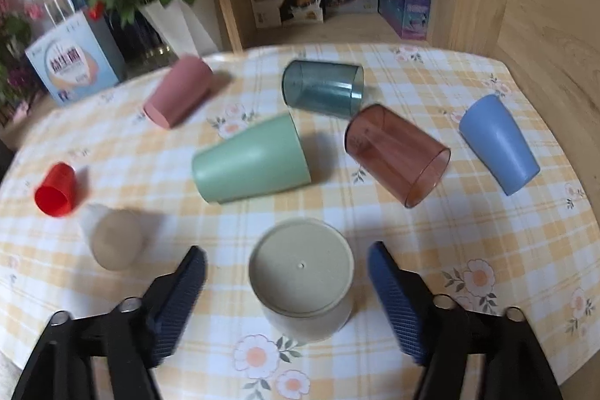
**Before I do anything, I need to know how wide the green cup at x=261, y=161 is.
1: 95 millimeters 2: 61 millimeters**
2: 61 millimeters

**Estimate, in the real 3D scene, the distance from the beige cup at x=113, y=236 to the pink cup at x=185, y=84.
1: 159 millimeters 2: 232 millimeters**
2: 232 millimeters

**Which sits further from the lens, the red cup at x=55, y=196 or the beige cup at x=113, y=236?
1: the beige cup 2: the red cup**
2: the red cup

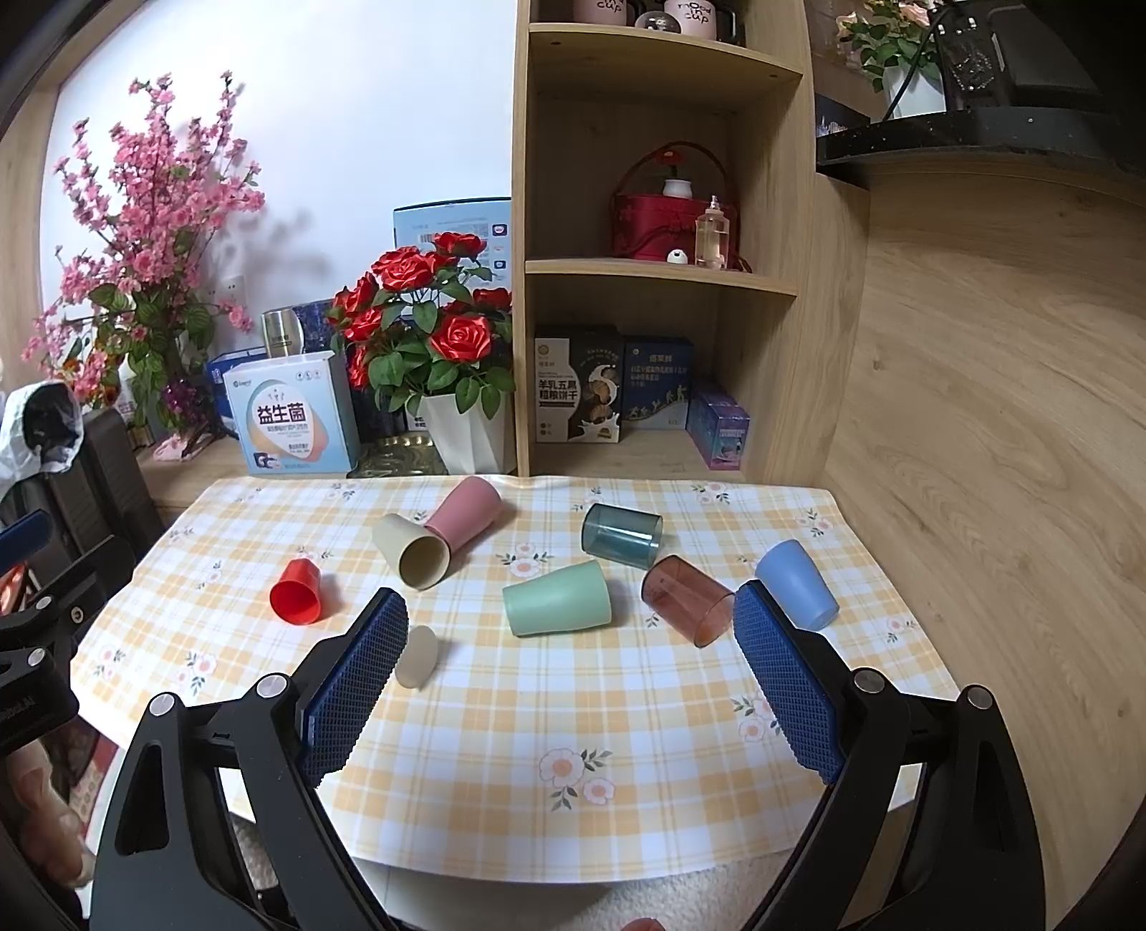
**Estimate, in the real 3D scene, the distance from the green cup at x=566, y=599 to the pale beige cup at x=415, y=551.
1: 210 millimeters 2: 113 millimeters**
1: 210 millimeters

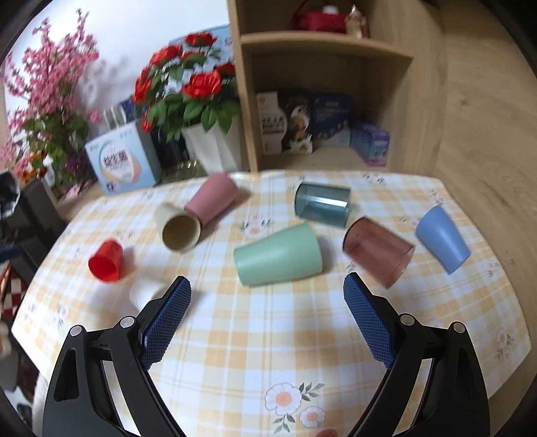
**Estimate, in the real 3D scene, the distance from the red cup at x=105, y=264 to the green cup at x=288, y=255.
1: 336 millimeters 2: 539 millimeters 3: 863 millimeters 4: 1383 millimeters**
1: 336 millimeters

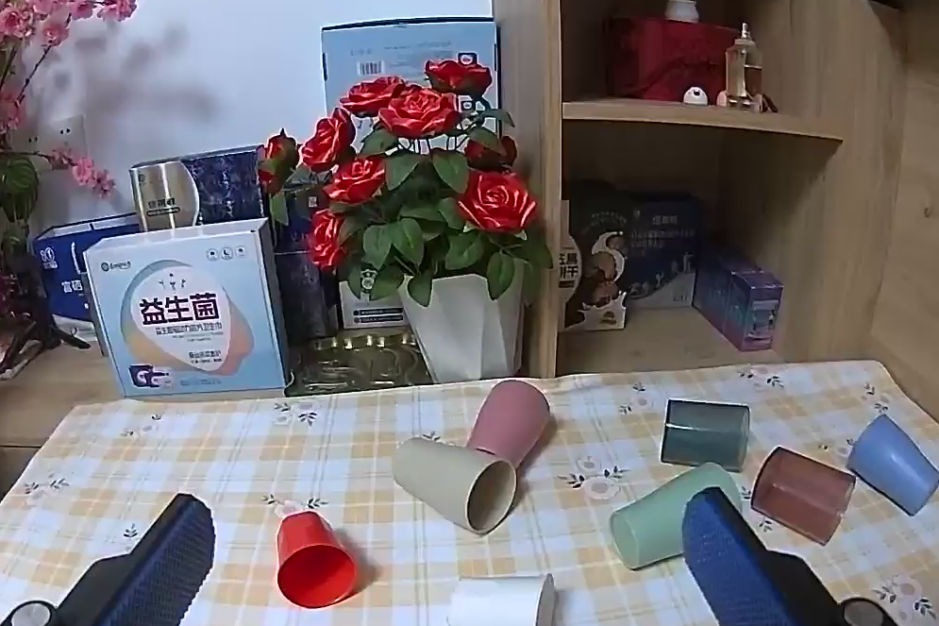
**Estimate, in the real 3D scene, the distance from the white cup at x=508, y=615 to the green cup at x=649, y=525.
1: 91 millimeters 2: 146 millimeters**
2: 146 millimeters

